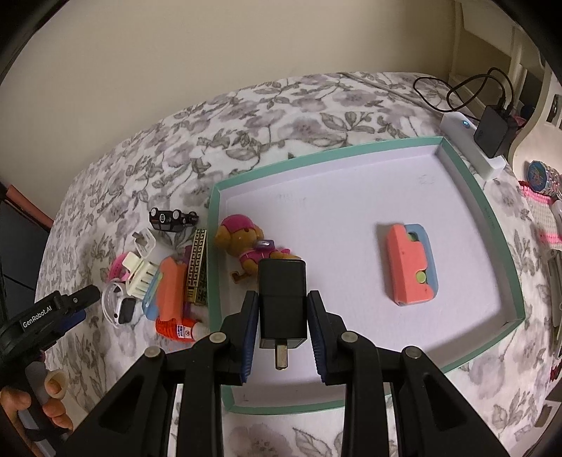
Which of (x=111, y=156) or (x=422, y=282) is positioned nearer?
(x=422, y=282)

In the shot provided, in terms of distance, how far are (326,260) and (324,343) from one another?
0.123 meters

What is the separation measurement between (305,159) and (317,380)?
218 millimetres

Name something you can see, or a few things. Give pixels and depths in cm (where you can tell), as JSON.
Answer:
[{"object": "gold patterned box", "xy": [197, 267], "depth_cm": 20.8}, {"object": "glue bottle", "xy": [179, 329], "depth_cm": 18.4}, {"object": "black charger block", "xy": [283, 309], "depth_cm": 11.4}, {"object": "white power strip", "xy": [471, 144]}, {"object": "toy dog", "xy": [249, 246], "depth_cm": 19.3}, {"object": "orange case", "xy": [172, 281], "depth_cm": 19.0}]

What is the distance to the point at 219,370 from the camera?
6.4 centimetres

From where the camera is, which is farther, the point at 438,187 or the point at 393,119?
the point at 393,119

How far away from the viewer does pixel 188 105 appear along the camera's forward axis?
0.417m

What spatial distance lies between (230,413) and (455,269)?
260 millimetres

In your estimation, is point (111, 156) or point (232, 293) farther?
point (111, 156)

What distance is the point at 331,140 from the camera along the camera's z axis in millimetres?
247

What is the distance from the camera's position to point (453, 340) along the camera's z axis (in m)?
0.134

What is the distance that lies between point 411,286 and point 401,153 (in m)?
0.161

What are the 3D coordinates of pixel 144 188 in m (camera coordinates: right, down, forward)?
(-0.240, -0.095, 0.320)

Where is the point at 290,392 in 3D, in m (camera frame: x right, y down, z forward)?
(0.009, 0.132, 0.155)

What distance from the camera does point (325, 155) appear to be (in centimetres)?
21.6

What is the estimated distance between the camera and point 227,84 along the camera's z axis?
1.258 ft

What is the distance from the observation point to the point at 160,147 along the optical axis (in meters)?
0.369

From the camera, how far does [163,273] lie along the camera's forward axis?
20.1 centimetres
